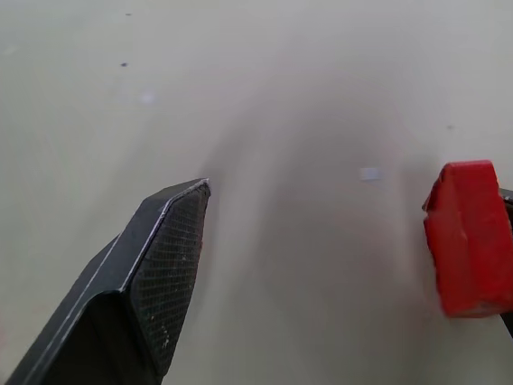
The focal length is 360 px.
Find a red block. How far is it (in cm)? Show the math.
Pixel: (474, 237)
Edge pixels: (455, 163), (489, 316)
Span in the image = sqrt((489 - 455)**2 + (316 - 163)**2) = 157 px
Physical span ~ 3.3 cm
Distance = focal length * physical span / span in the image = 360 * 3.3 / 157 = 7.6 cm
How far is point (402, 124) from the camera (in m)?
0.116
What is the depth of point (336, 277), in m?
0.097
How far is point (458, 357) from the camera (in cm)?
8.2
